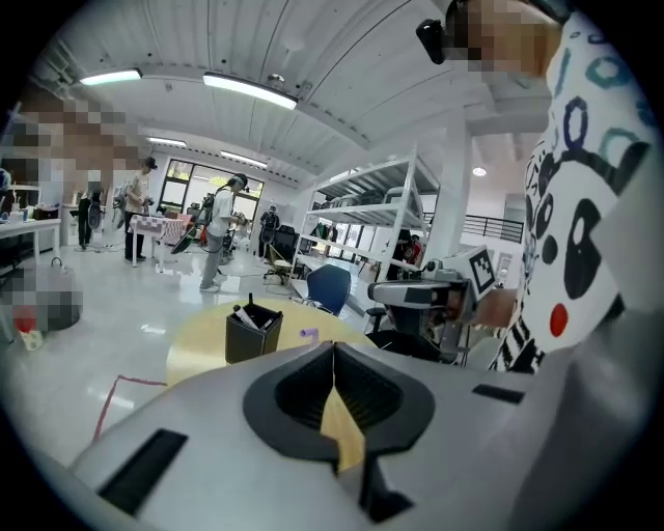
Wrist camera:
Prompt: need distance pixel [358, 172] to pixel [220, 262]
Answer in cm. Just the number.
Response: 325

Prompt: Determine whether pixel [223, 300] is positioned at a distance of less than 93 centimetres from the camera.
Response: no

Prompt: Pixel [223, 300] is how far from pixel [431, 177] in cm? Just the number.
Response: 283

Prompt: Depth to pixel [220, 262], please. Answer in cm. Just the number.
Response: 303

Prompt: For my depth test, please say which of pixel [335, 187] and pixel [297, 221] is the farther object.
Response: pixel [297, 221]

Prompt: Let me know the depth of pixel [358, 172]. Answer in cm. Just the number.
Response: 167

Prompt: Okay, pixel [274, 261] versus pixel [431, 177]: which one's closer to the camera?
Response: pixel [431, 177]

